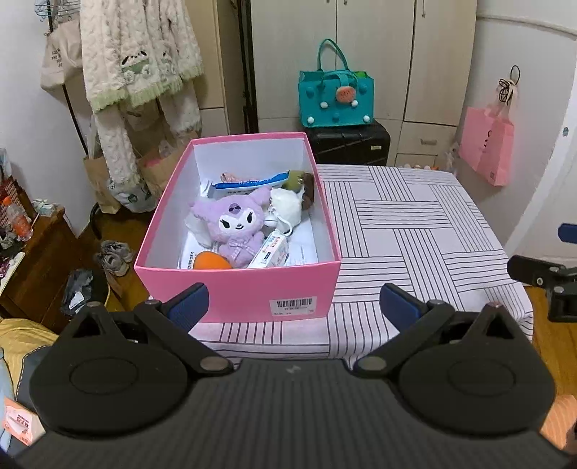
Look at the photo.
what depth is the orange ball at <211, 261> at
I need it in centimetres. Somewhere near 33.5 centimetres.
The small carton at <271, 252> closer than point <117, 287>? yes
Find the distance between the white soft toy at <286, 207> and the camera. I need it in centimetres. Depth: 37.6 centimetres.
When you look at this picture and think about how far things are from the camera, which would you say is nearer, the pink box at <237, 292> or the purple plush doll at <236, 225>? Looks like the pink box.
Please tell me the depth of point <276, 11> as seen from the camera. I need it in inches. It's about 32.6 inches away.
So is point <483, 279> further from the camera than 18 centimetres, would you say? yes
